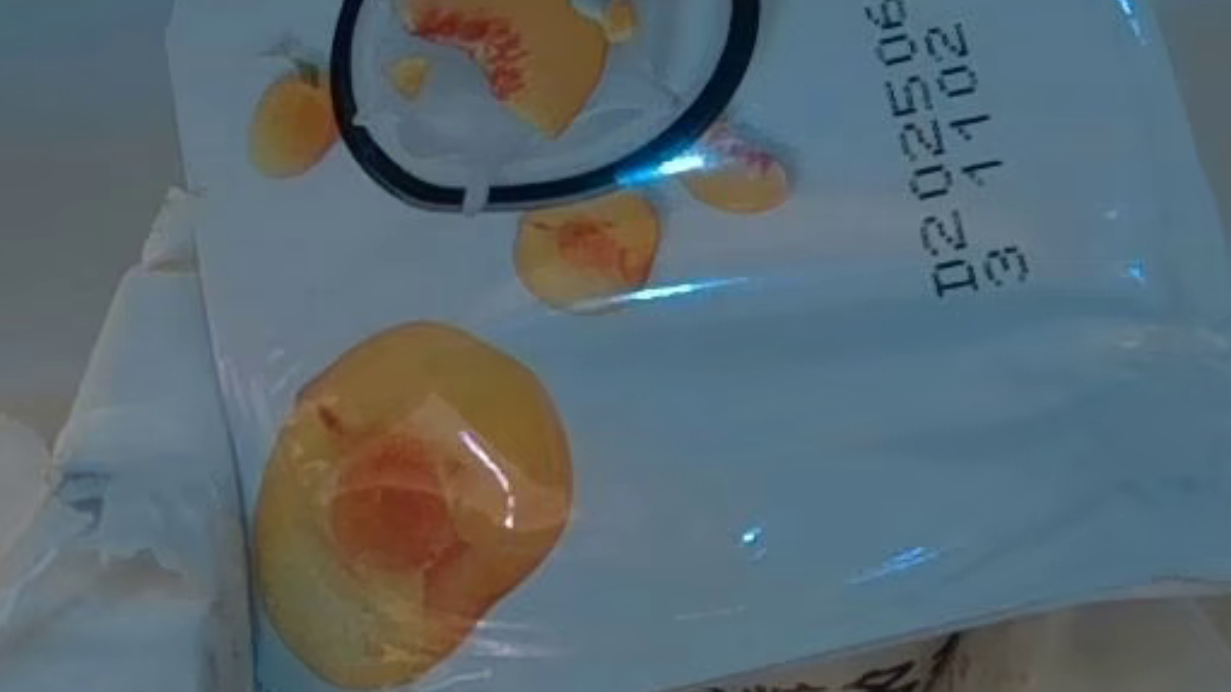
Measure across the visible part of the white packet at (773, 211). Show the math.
Real size ≈ 6.4 cm
Edges: (213, 329), (1185, 125)
Size in pixels = √((1185 − 213)² + (329 − 125)²) = 993 px
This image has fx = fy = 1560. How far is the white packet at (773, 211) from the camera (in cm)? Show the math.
Depth = focal length × real size ÷ size in pixels = 1560 × 6.4 ÷ 993 = 10.1 cm
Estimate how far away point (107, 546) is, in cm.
9.9
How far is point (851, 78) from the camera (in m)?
0.100
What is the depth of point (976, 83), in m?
0.099
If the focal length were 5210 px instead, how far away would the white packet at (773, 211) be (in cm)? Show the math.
Depth = focal length × real size ÷ size in pixels = 5210 × 6.4 ÷ 993 = 33.6 cm
